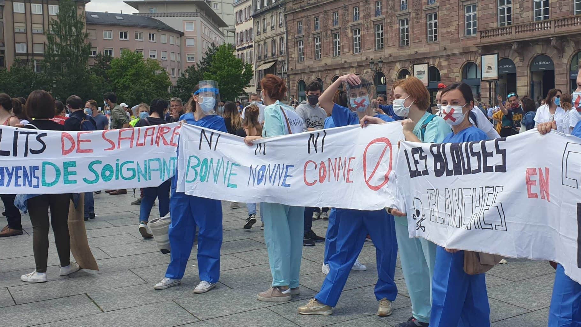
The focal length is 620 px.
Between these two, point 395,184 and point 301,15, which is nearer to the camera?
point 395,184

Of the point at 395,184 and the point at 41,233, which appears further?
the point at 41,233

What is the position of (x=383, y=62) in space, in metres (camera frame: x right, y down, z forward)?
(7.87, -8.54, 51.69)

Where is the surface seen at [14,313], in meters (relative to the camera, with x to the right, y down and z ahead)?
(-2.35, 1.28, 5.49)

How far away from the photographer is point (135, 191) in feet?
46.5

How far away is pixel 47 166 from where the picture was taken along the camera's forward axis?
649 centimetres

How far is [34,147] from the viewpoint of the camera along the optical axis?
6508mm

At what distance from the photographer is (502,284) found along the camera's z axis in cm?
572

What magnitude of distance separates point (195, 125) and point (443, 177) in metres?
3.09

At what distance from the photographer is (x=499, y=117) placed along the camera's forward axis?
12814 millimetres

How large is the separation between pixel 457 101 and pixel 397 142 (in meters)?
0.99

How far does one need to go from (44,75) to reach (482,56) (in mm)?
54129

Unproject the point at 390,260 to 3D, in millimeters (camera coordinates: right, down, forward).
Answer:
(808, 785, 4996)

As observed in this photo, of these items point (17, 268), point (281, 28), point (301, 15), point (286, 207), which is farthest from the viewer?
point (281, 28)

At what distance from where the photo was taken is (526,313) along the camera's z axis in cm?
483

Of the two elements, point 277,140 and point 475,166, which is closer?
point 475,166

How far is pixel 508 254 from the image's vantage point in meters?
3.41

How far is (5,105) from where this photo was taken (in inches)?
307

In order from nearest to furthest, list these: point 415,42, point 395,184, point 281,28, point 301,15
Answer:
point 395,184, point 415,42, point 301,15, point 281,28

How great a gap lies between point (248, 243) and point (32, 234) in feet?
10.8

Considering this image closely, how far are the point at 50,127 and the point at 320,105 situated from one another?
306 cm

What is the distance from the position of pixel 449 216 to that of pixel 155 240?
14.5 ft

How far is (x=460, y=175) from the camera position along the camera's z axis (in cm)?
384
